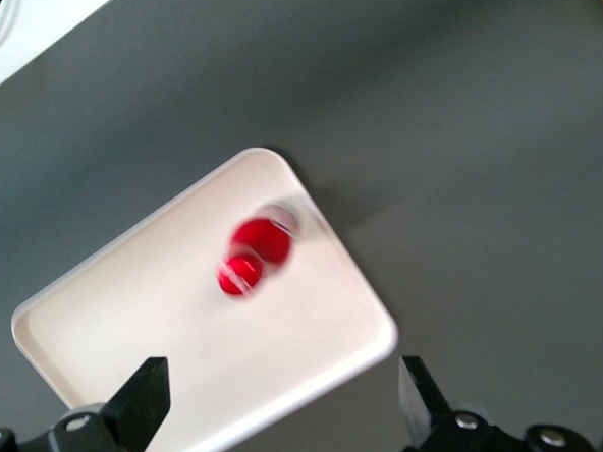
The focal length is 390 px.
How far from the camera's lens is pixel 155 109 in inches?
16.04

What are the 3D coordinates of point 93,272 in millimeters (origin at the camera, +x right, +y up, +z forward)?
(-233, -52, 438)

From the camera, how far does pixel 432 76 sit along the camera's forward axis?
39.3cm

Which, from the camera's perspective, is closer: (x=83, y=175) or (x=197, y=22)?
(x=197, y=22)

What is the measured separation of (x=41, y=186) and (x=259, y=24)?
28.9 centimetres

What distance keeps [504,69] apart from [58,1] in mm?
455

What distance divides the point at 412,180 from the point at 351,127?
0.084 meters

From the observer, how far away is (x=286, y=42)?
0.393 metres

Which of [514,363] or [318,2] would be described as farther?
[514,363]

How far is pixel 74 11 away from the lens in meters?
0.398

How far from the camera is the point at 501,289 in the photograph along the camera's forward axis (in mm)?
428

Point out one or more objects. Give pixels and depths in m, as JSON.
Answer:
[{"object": "bottle", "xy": [252, 255], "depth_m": 0.312}, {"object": "tray", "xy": [127, 320], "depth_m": 0.445}]

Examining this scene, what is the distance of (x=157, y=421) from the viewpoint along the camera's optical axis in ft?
0.431

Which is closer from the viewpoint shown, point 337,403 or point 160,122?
point 160,122

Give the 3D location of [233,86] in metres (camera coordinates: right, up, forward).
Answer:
(-0.069, 0.143, 0.401)

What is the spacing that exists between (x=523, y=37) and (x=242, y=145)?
300 millimetres

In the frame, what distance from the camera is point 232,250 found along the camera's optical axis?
0.321 metres

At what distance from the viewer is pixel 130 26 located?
0.395 meters
